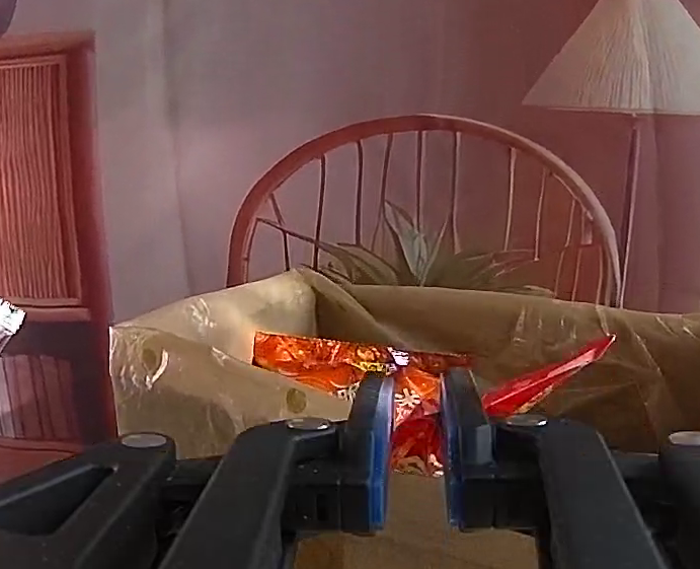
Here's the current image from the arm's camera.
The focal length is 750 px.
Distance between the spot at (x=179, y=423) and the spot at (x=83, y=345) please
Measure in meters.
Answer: About 0.497 m
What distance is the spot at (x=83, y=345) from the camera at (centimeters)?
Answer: About 78.6 cm
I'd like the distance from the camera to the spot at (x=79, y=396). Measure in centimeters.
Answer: About 80.2 cm
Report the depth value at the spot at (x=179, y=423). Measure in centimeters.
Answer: About 33.6 cm
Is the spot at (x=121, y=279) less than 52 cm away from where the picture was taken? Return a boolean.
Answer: False
